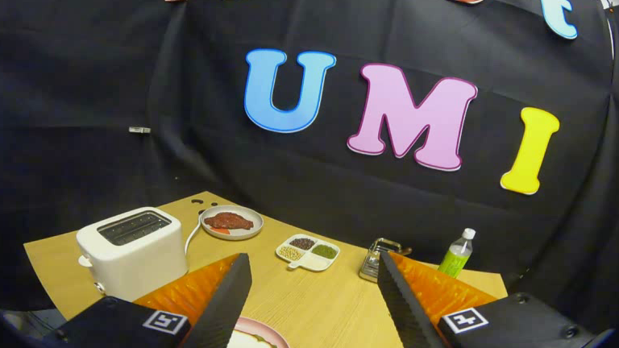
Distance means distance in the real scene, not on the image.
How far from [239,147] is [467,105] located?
0.766 meters

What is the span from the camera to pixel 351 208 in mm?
817

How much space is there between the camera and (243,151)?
92.2cm

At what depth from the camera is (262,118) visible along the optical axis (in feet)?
2.838

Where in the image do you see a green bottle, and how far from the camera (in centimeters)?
[458, 254], 52.1 centimeters

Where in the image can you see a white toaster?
(131, 253)

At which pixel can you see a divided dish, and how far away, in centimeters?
(308, 253), 67.4 centimeters

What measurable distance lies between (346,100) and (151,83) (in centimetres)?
85.6

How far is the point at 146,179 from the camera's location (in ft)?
3.425

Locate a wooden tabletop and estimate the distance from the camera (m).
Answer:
(329, 321), 0.450 m

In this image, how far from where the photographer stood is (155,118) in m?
0.991

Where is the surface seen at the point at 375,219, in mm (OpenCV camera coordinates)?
(202, 165, 796)

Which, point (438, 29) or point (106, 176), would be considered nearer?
point (438, 29)

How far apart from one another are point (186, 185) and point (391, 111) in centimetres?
89.2

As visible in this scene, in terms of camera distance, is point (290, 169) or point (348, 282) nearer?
point (348, 282)

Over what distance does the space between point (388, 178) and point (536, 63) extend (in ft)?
2.102

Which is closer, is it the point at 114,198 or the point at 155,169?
the point at 114,198

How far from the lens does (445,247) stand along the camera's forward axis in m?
0.732

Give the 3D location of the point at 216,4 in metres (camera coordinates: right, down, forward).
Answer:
(-0.411, -0.813, 0.849)

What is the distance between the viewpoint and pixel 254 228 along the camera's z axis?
0.778 meters

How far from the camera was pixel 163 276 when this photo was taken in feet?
1.372
